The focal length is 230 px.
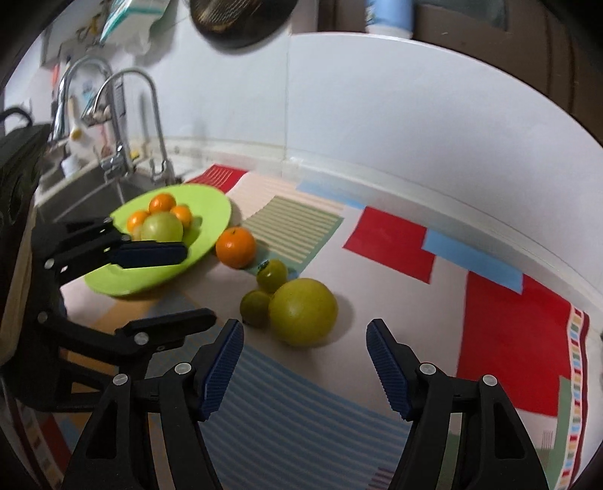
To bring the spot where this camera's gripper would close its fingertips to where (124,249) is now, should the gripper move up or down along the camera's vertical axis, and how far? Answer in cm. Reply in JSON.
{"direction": "up", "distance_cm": 4.3}

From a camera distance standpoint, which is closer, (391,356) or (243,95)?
(391,356)

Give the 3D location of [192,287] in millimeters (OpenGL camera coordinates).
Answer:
(-109, -27, -205)

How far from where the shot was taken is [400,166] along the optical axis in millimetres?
266

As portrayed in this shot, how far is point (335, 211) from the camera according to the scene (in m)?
0.297

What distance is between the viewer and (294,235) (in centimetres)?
26.8

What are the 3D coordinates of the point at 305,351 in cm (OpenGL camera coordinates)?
(0.1, -7.1, -16.8)

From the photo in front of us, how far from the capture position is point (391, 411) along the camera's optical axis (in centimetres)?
13.2

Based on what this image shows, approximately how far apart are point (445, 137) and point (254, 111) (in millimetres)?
286

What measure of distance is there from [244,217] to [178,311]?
0.506 ft

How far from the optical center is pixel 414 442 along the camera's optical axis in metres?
0.042

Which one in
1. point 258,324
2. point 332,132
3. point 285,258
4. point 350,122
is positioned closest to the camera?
point 258,324

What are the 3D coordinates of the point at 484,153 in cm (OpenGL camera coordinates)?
(21.2, 12.5, -19.1)

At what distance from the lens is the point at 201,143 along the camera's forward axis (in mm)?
411

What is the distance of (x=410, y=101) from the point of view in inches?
8.06

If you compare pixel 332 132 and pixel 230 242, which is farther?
pixel 332 132

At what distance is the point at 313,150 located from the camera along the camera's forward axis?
1.033 feet

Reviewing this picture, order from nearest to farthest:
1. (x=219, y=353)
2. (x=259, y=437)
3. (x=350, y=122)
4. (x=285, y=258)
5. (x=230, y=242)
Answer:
1. (x=219, y=353)
2. (x=259, y=437)
3. (x=230, y=242)
4. (x=285, y=258)
5. (x=350, y=122)

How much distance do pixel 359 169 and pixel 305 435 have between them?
1.005ft

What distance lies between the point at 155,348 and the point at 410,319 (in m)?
0.199

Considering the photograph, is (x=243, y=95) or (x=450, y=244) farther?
(x=243, y=95)

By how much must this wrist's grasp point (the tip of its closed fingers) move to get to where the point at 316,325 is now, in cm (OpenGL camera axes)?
(0.7, -0.6, -1.8)

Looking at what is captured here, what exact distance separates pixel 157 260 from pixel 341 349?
0.152 m

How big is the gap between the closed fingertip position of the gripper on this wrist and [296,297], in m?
0.026

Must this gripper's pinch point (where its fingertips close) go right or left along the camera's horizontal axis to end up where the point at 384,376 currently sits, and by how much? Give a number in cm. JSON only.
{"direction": "right", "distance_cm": 3.4}

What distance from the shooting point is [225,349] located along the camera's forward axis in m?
0.092

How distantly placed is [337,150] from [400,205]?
115mm
